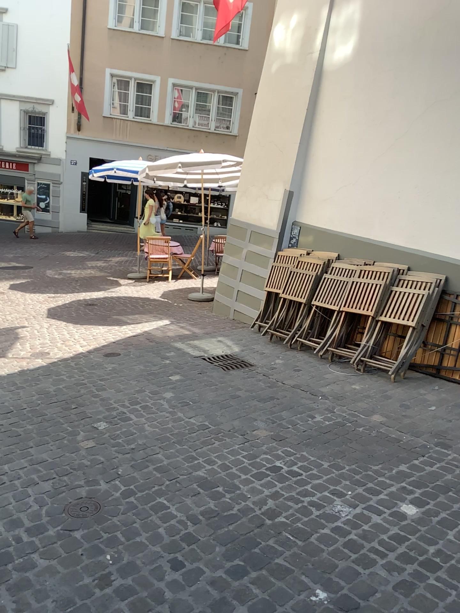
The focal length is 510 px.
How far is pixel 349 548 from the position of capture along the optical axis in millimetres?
2260

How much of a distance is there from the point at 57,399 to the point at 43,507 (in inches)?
57.1

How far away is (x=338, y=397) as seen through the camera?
13.7ft

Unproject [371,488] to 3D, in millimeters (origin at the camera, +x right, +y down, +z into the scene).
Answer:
(760, 996, 2764)

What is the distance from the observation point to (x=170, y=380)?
14.6 ft

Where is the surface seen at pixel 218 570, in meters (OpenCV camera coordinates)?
(-0.05, 1.11, 2.14)

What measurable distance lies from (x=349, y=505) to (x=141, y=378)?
7.76 feet

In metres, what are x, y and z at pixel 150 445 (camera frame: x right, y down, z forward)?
(-0.51, 0.89, 3.24)

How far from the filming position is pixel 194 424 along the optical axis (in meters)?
3.58

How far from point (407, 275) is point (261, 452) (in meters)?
2.61

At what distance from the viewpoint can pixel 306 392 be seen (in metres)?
4.26

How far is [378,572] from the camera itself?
2.12 meters

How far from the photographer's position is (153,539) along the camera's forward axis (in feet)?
7.66

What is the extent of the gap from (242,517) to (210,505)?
0.19 metres

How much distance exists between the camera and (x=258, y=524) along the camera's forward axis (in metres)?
2.44

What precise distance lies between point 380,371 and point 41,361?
3229 mm

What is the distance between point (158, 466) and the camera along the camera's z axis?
2975 millimetres

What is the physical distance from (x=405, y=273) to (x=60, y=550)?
154 inches
